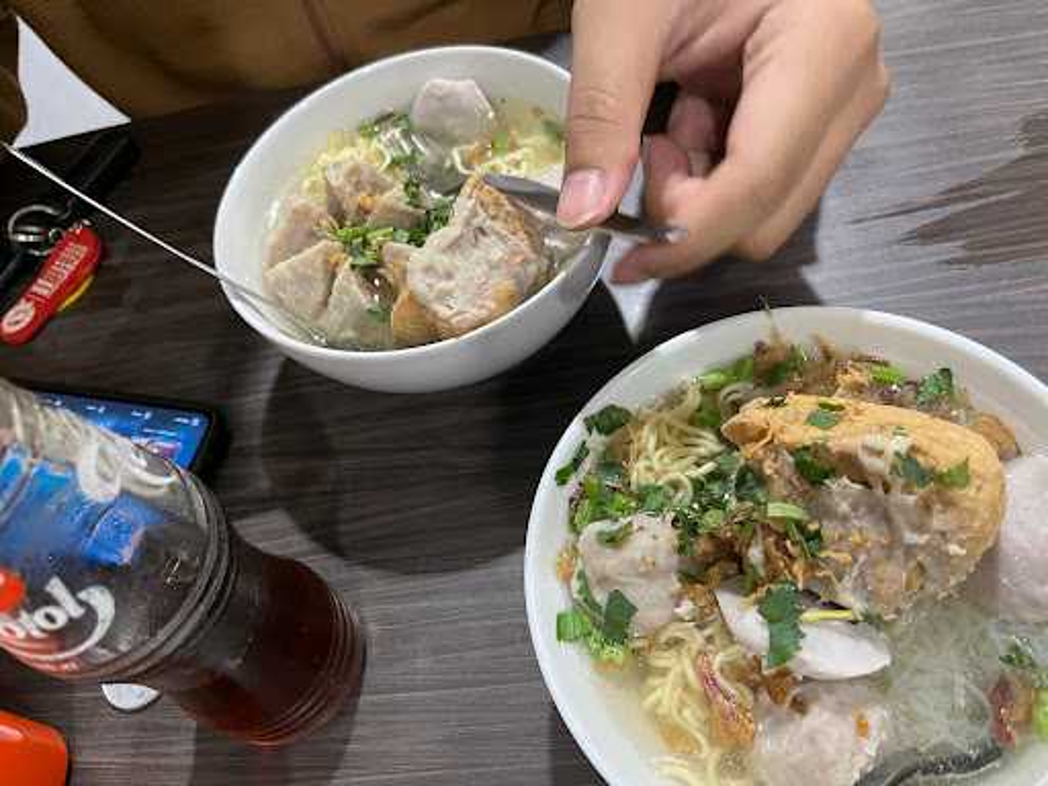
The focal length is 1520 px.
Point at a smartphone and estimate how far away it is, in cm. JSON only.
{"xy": [148, 422], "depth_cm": 64.0}
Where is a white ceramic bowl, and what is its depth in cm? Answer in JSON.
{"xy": [351, 113], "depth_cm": 67.2}
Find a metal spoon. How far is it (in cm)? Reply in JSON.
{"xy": [608, 226], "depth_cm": 55.9}
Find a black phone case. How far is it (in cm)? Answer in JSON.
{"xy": [209, 412], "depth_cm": 63.5}
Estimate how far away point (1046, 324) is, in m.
0.573
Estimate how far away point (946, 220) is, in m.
0.606
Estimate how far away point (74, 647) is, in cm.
48.8
